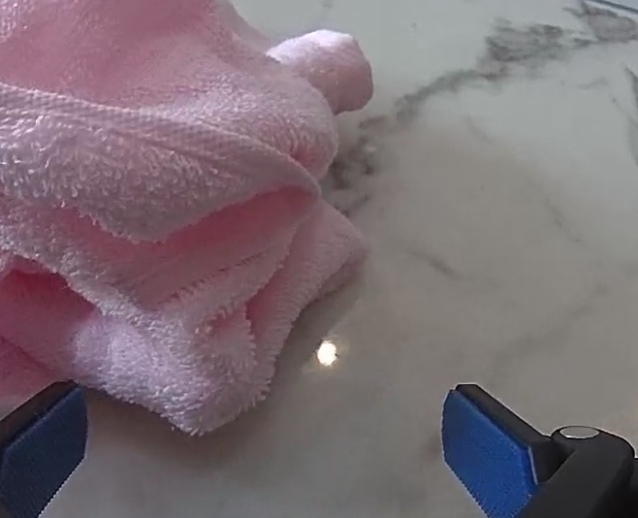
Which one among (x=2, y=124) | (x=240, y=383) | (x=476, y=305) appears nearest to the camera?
(x=2, y=124)

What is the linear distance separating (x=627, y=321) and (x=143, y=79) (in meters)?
0.18

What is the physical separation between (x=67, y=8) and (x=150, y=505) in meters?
0.12

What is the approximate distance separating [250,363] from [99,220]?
0.05 meters

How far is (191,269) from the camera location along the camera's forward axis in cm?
15.7

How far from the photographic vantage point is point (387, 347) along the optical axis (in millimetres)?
216

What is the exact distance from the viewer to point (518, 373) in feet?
0.71

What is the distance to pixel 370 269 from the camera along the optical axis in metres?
0.24

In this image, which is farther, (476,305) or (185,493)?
(476,305)

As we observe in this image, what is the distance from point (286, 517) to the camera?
0.575 feet

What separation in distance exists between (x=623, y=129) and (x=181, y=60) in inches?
8.84

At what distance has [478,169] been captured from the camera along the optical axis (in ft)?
0.90

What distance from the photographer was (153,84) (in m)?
0.16

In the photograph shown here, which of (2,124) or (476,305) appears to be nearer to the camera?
(2,124)

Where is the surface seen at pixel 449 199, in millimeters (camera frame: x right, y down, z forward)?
(49, -22, 263)

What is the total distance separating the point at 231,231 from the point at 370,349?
7.4cm

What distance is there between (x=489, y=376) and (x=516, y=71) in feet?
0.57

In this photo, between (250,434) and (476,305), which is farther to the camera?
(476,305)

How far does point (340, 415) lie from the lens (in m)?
0.20

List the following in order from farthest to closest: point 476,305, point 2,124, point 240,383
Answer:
point 476,305
point 240,383
point 2,124

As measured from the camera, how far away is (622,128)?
304mm

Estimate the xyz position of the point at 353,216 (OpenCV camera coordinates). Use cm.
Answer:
(1.2, -1.5, 25.3)

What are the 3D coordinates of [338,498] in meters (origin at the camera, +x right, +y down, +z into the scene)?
(0.006, 0.064, 0.181)
